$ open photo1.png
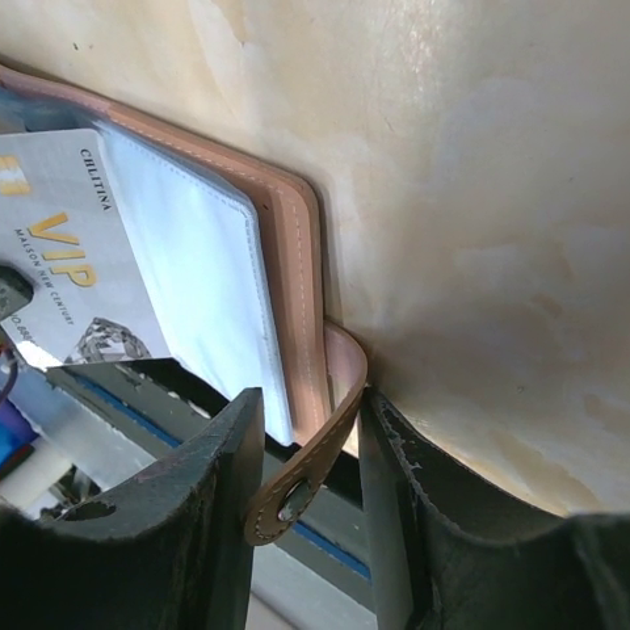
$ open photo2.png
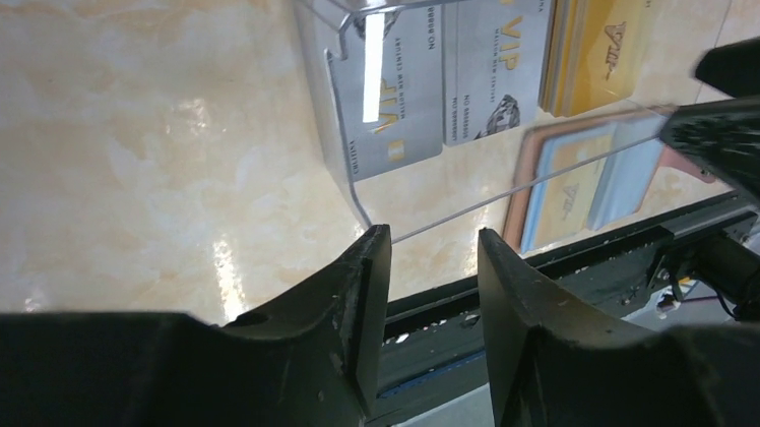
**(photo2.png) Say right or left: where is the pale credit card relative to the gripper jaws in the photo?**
right

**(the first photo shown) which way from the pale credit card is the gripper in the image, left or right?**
right

